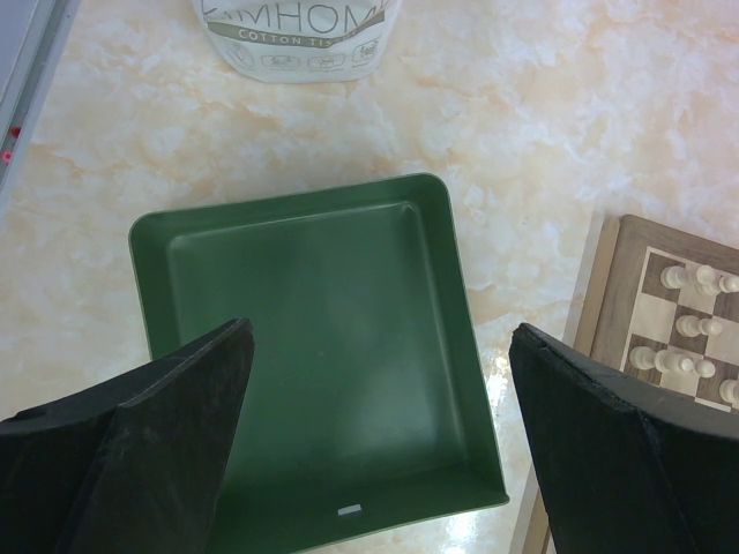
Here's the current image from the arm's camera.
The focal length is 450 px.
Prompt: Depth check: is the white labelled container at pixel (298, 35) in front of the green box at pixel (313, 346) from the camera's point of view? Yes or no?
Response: yes

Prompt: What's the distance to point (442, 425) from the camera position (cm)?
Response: It's 31.6 cm away.

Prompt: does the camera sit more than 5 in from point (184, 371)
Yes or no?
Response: no

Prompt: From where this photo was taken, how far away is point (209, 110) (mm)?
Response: It's about 308 mm away.

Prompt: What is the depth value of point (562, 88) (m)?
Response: About 0.349 m.

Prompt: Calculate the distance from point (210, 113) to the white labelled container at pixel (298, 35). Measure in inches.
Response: Straight line: 3.6 in.

